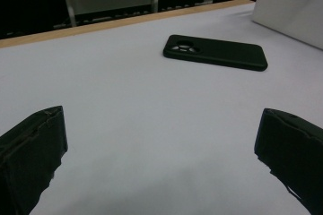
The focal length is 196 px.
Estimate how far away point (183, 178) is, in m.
0.17
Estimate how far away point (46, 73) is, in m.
0.29
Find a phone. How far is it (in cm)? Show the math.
Position in the image: (214, 52)
Edges: (165, 44), (265, 59)
Size in pixels = sqrt((265 - 165)^2 + (59 - 44)^2) = 101 px
Physical size: about 16.2 cm
Distance = focal length * physical size / size in pixels = 196 * 16.2 / 101 = 31.4 cm
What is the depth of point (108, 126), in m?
0.21
